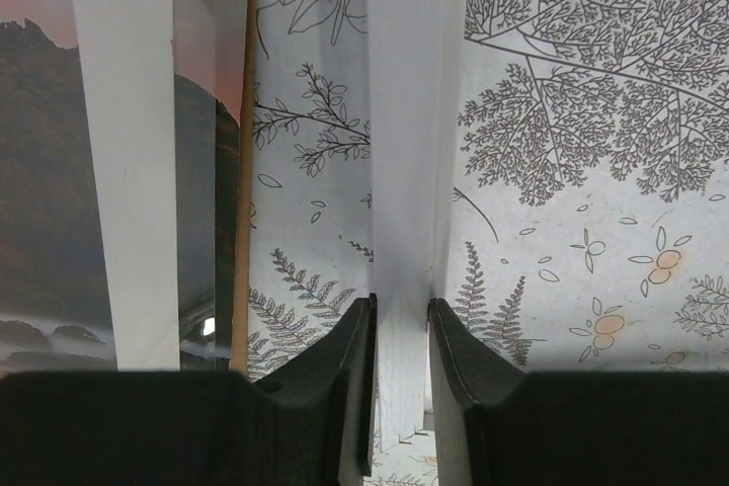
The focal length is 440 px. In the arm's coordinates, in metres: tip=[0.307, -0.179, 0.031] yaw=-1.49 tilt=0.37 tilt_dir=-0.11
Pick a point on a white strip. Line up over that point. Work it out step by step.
White strip: at (123, 27)
Where the gripper would land: (401, 276)
Gap right in the image ≈ -0.076 m
Gap up in the image ≈ 0.084 m
Image right, in the arm's axes = (cos(yaw), sin(yaw)) = (cos(-1.49), sin(-1.49)) = (0.081, -0.997)
Image up, in the arm's axes = (-sin(yaw), cos(yaw)) = (0.997, 0.081)
Move = gap right * image right + gap up * image up = -0.076 * (0.081, -0.997) + 0.084 * (0.997, 0.081) = (0.078, 0.083) m
Goal = tip + move = (0.307, -0.179) + (0.078, 0.083) = (0.385, -0.096) m
Distance to move = sqrt(0.078^2 + 0.083^2) = 0.114 m
Already lined up (within 0.02 m)? 0.114 >= 0.02, so no
